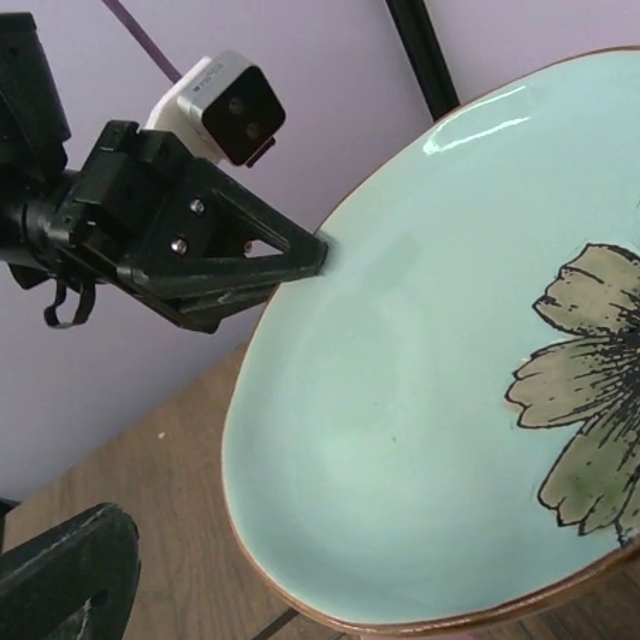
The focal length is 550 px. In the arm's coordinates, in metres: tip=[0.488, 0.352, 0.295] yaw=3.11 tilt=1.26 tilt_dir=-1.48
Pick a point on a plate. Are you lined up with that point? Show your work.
Plate: at (441, 357)
Spot straight below the gripper: (455, 607)
Offset right in the picture ≈ -0.003 m
Offset up in the picture ≈ 0.091 m
Picture right, in the arm's axes = (cos(yaw), sin(yaw)) = (cos(3.11), sin(3.11)) = (-1.000, 0.032)
Picture up, in the arm's axes = (-sin(yaw), cos(yaw)) = (-0.032, -1.000)
Move = offset right × picture right + offset up × picture up = -0.003 × (-1.000, 0.032) + 0.091 × (-0.032, -1.000) = (0.000, -0.091) m
Goal = tip + move = (0.488, 0.352) + (0.000, -0.091) = (0.488, 0.261) m
Length of the move = √(0.000² + (-0.091)²) = 0.091 m
Lined up (within 0.02 m)? 0.091 ≥ 0.02, so no
